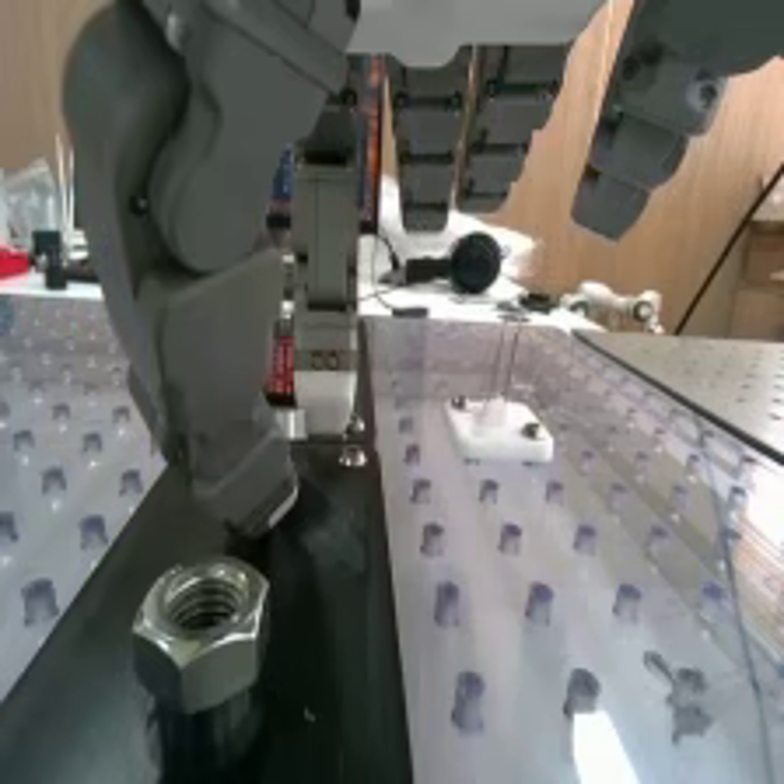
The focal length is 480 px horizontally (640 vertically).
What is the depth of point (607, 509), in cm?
16.3
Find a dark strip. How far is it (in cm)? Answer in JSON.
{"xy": [323, 614], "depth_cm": 10.2}
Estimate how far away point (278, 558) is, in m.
0.116
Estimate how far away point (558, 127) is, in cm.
238.5
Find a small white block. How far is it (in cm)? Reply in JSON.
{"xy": [498, 432], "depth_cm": 19.5}
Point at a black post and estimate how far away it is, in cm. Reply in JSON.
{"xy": [211, 743], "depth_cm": 7.5}
